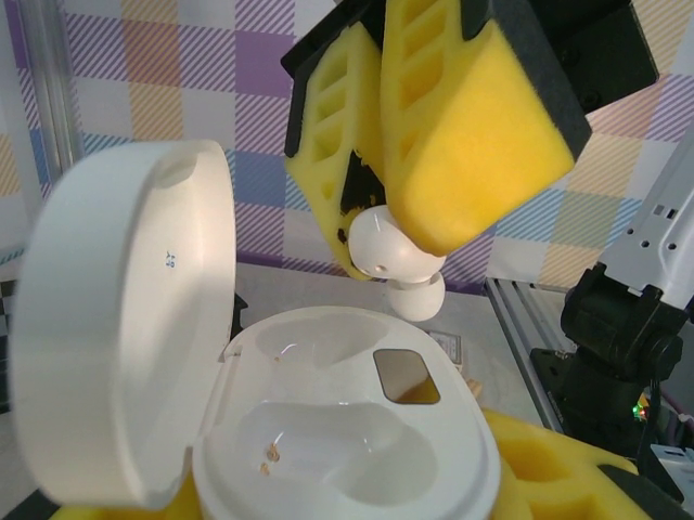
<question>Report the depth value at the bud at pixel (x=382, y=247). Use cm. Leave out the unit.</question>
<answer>8.1</answer>
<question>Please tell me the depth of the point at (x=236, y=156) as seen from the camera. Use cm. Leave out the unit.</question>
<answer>70.0</answer>
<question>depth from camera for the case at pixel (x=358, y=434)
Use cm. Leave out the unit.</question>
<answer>5.7</answer>
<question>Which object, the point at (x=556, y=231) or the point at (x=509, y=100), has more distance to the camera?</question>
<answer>point at (x=556, y=231)</answer>
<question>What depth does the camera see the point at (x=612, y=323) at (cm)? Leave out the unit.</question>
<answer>36.0</answer>
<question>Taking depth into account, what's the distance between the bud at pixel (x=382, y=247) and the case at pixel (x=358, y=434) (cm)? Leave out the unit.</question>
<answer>3.6</answer>
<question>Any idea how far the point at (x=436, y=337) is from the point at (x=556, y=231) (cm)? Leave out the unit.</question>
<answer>32.7</answer>
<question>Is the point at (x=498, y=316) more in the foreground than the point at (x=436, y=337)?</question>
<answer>no</answer>
